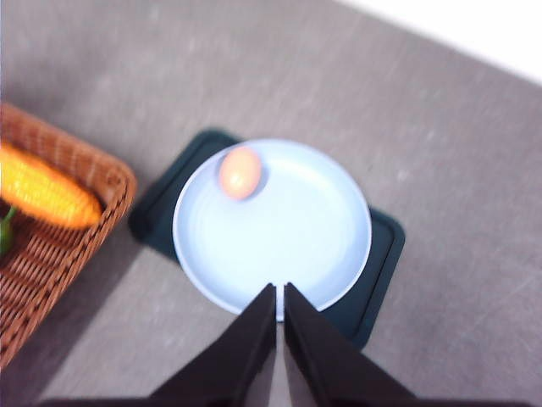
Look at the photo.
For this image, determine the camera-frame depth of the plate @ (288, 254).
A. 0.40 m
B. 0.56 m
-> A. 0.40 m
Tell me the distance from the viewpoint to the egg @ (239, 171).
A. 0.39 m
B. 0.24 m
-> A. 0.39 m
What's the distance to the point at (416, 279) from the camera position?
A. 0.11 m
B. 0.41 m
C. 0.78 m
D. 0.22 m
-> B. 0.41 m
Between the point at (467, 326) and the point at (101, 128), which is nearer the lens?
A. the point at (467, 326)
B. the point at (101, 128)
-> A. the point at (467, 326)
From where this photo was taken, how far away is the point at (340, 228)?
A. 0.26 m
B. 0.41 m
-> B. 0.41 m
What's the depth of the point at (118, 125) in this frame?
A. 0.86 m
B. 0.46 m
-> B. 0.46 m
